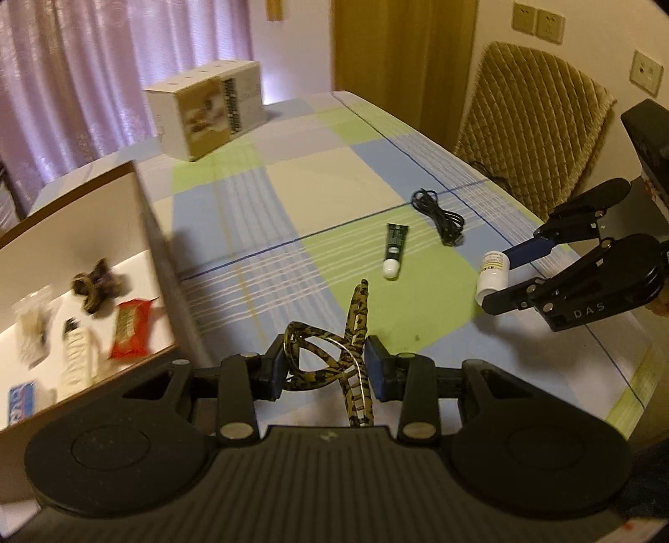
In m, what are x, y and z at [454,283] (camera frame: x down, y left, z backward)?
(0.018, -0.128, -0.301)

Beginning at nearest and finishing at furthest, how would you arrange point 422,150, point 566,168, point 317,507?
point 317,507 → point 422,150 → point 566,168

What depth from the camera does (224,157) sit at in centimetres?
48.7

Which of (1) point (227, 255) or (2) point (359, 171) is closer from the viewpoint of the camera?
(1) point (227, 255)

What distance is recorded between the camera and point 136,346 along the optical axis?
23.5 centimetres

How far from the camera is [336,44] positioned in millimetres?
613

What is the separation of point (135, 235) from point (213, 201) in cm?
12.2

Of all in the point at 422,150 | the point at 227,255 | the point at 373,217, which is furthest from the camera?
the point at 422,150

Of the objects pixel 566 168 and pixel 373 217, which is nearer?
pixel 373 217

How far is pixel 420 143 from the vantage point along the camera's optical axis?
50.7 centimetres

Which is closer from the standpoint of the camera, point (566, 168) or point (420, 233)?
point (420, 233)

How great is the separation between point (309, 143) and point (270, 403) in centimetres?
42.5

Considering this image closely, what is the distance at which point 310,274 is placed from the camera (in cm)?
31.4

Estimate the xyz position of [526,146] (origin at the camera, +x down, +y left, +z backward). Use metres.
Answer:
(-0.334, -0.548, -0.694)

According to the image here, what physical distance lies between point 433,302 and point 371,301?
60 millimetres

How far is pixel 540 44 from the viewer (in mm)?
540

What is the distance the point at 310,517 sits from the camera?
0.037 metres

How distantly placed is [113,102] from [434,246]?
150.7 centimetres

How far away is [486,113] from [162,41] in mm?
1351

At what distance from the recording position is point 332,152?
0.482 meters

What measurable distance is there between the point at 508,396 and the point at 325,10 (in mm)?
821

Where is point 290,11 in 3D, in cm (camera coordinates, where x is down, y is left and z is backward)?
(-78.0, 11.6, -71.0)

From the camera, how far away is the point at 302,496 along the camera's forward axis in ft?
0.136
